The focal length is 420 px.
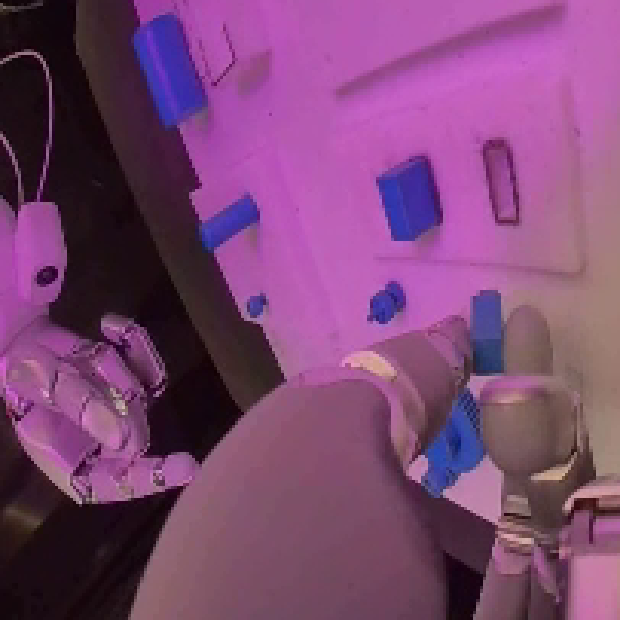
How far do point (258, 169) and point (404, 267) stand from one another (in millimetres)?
114

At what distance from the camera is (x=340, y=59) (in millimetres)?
169

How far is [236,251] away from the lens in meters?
0.35

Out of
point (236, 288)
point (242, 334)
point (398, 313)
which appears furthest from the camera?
point (242, 334)

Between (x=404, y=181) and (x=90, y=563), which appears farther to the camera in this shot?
(x=90, y=563)

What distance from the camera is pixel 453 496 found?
0.900ft

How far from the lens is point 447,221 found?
0.524 ft

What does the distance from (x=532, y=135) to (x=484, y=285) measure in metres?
0.06

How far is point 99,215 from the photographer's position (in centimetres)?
109.9

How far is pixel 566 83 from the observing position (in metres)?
0.10

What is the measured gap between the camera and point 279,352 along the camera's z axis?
42.0 cm

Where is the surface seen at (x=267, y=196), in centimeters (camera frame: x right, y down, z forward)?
(-2.8, -5.7, 27.0)

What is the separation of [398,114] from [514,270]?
0.07 m

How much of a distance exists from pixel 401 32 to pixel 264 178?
0.14 metres

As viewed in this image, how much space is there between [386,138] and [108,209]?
1.10 metres

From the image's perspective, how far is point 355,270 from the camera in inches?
9.58

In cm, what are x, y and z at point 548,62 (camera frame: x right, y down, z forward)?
(6.5, -6.4, 10.6)

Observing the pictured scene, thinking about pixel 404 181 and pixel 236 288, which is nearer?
pixel 404 181

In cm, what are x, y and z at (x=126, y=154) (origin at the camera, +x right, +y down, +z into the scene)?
(-27.7, -19.0, 60.9)

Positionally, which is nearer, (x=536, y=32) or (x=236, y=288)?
(x=536, y=32)

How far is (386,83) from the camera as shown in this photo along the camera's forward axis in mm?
165

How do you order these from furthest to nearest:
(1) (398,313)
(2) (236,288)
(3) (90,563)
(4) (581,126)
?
(3) (90,563)
(2) (236,288)
(1) (398,313)
(4) (581,126)
